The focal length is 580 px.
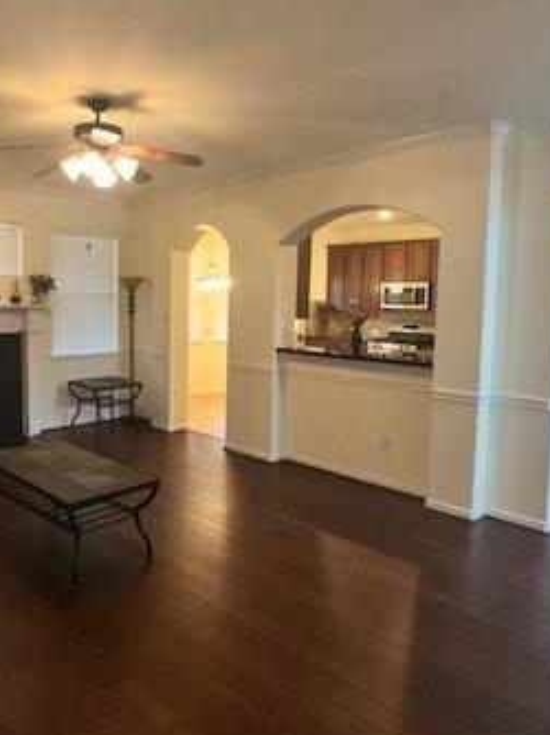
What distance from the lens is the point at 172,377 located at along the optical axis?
646 cm

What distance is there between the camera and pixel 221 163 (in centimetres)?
497

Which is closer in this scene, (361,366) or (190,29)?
(190,29)

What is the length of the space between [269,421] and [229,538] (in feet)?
6.13

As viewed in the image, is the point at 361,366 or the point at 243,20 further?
the point at 361,366

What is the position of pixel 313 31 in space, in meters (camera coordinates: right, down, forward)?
(0.15, -1.44, 2.48)

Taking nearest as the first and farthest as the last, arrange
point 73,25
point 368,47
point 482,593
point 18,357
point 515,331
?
1. point 73,25
2. point 368,47
3. point 482,593
4. point 515,331
5. point 18,357

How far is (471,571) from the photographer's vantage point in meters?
3.53

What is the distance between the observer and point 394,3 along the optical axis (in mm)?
2282

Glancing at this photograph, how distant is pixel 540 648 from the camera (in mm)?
2831

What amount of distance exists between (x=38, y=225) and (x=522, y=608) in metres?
5.32

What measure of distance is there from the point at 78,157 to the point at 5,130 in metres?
1.18

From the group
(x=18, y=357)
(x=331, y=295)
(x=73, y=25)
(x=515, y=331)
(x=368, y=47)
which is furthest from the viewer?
(x=331, y=295)

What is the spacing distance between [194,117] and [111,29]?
50.9 inches

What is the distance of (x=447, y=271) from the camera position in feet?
14.1

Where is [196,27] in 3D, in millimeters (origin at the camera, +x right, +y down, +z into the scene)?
(-341, -1439, 2370)

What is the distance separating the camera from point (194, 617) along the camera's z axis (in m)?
2.79

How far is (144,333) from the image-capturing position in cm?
672

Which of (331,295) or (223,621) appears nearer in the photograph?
(223,621)

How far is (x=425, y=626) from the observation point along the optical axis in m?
2.92

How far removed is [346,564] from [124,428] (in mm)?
3760

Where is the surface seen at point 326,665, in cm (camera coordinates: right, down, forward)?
(19, 124, 253)

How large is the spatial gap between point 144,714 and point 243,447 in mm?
3627
